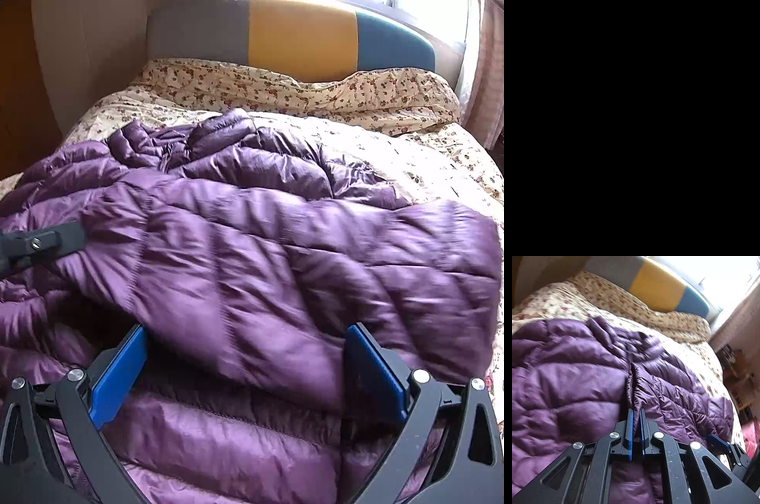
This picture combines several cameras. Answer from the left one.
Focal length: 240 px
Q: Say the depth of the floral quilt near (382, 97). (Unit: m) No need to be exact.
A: 0.61
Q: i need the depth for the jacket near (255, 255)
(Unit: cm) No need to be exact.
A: 12
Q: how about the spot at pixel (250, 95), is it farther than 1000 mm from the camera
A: Nope
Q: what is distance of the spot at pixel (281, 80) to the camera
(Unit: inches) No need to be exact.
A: 23
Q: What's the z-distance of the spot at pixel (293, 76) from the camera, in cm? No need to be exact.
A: 62
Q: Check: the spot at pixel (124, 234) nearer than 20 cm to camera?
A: Yep
